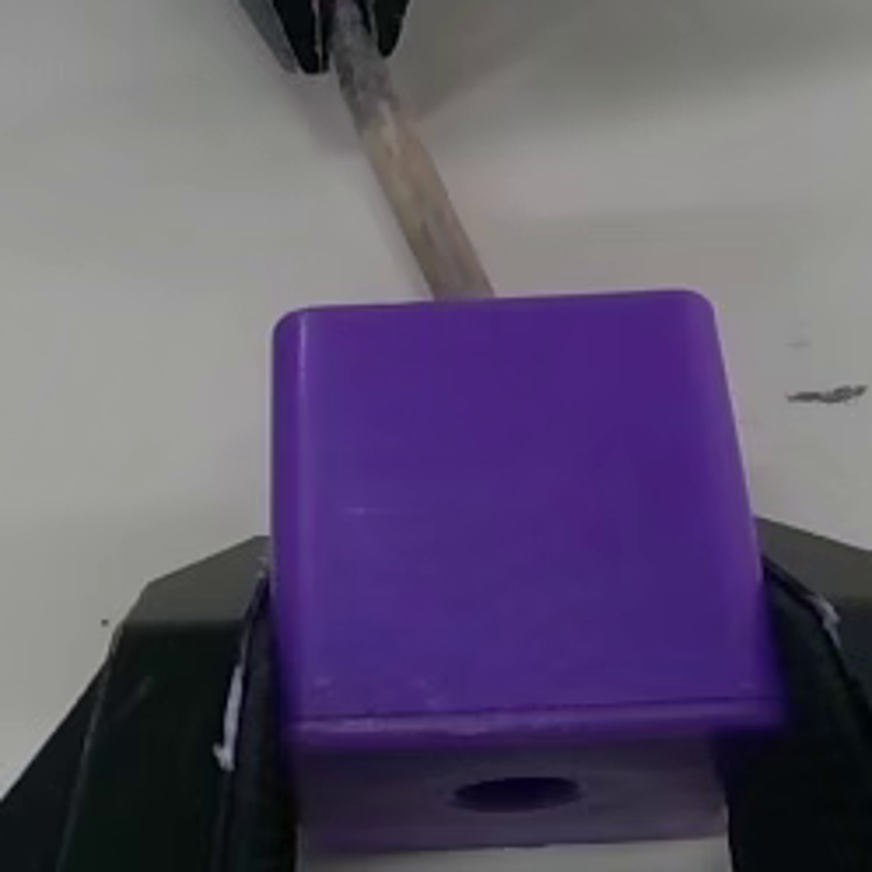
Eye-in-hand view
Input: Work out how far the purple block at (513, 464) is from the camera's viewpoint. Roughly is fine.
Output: 8 centimetres, roughly.
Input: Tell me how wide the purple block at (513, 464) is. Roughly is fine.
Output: The purple block at (513, 464): about 3 centimetres.
